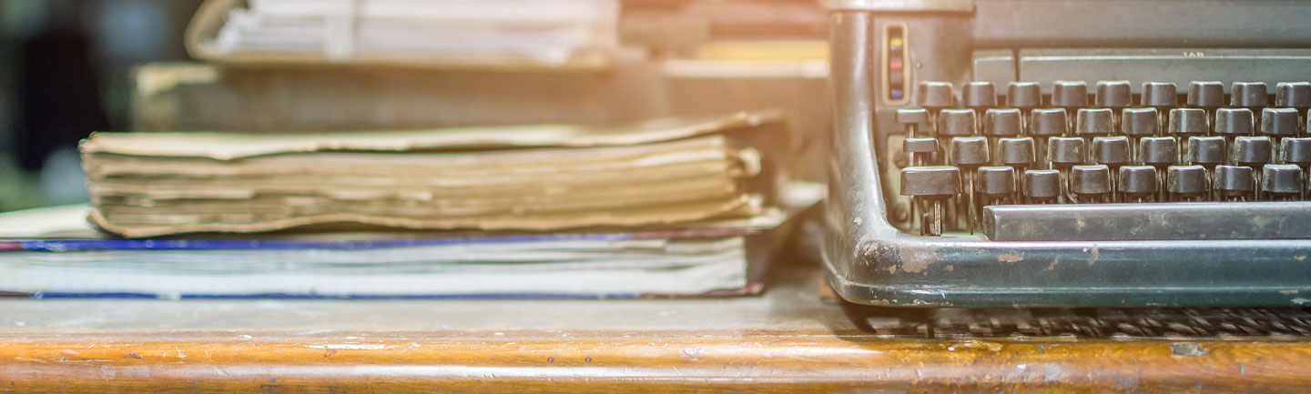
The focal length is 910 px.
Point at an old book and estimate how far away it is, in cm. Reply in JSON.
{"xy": [437, 176], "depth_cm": 38.0}
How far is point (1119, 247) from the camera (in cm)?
29.9
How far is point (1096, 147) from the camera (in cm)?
32.8
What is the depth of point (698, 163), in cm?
36.6
